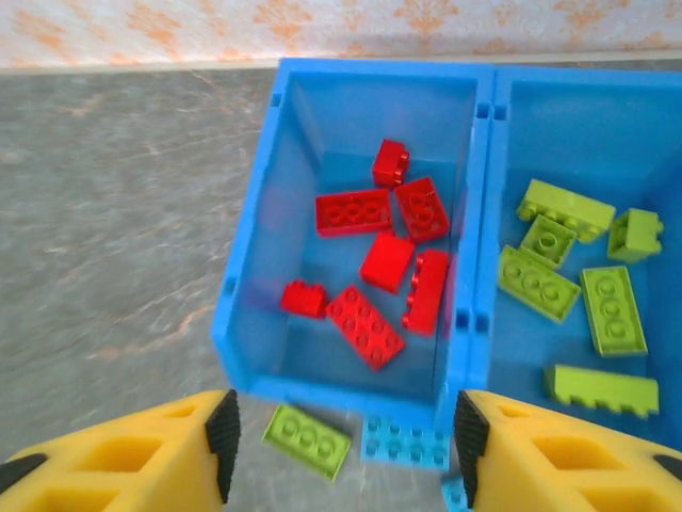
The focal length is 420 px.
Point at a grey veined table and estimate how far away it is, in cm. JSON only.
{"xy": [106, 213], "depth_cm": 42.3}
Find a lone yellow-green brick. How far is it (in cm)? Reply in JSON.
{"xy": [307, 441], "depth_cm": 32.1}
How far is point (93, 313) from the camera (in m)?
0.39
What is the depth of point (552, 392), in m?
0.29
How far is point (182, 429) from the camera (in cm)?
7.1
